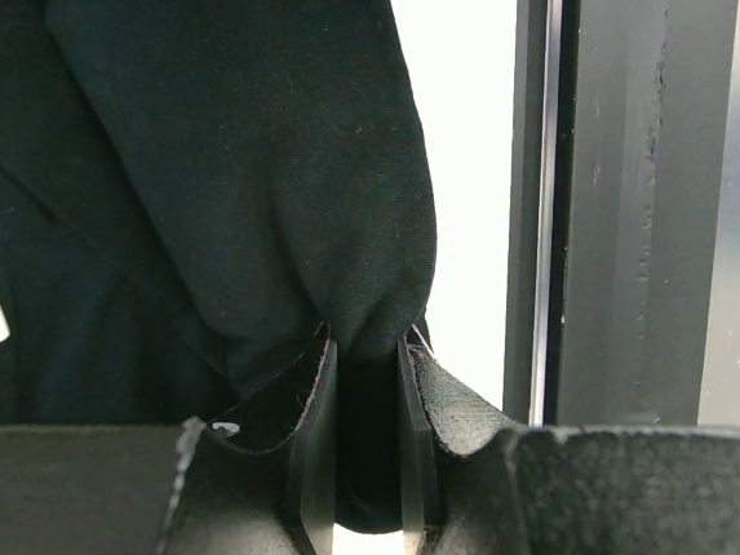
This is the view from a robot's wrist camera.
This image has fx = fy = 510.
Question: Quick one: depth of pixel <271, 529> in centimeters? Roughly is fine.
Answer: I'd say 6 cm.

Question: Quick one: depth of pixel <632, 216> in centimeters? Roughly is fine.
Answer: I'd say 27 cm.

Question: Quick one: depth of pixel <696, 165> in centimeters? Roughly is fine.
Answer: I'd say 29 cm.

